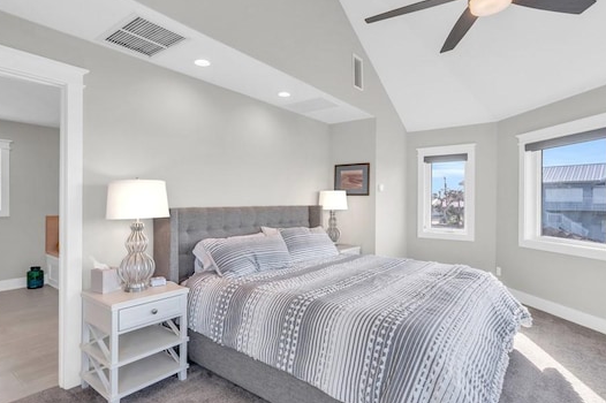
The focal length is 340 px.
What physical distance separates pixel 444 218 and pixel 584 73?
2.57 meters

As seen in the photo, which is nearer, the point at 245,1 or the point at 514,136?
the point at 245,1

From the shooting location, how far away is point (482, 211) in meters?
5.05

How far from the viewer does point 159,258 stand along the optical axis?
9.81 ft

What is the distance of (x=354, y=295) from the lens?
7.34 ft

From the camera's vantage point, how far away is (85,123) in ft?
8.30

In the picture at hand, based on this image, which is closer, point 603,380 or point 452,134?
point 603,380

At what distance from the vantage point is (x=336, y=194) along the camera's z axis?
468 cm

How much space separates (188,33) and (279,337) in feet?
7.35

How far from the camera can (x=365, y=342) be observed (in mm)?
1779

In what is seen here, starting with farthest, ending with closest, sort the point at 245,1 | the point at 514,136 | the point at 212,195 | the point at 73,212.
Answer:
the point at 514,136 → the point at 212,195 → the point at 245,1 → the point at 73,212

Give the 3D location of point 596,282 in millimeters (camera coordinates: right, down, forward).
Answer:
(3084, 855, 3664)

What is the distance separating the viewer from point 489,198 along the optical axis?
4.99m

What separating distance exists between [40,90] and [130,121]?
166 cm

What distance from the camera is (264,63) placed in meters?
3.08

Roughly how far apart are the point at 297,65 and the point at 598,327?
4.12m

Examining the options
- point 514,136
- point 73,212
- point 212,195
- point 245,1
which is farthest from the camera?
point 514,136

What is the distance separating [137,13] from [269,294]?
81.0 inches

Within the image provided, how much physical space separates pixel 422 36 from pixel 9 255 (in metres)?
6.45

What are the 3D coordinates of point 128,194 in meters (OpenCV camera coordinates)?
(-1.24, -0.05, 2.40)

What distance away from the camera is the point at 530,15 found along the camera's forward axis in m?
3.26

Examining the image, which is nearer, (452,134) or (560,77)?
(560,77)

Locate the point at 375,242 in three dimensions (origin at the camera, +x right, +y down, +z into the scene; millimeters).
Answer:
(999, 570, 4784)
